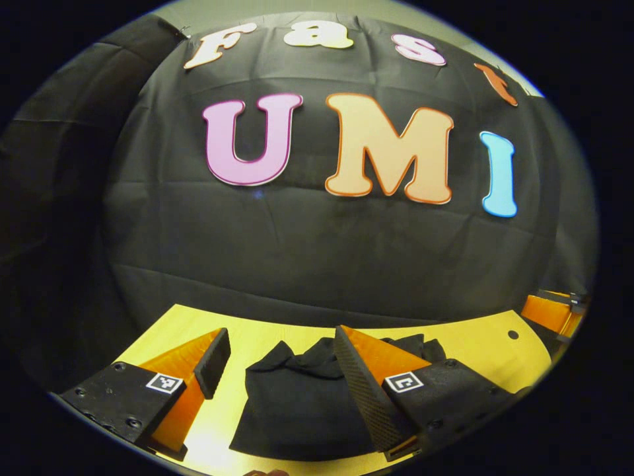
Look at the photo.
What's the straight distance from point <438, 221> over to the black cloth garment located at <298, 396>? Around 51.8cm.
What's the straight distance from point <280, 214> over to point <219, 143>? Around 27.8cm.
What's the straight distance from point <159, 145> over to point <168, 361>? Around 67.8cm.
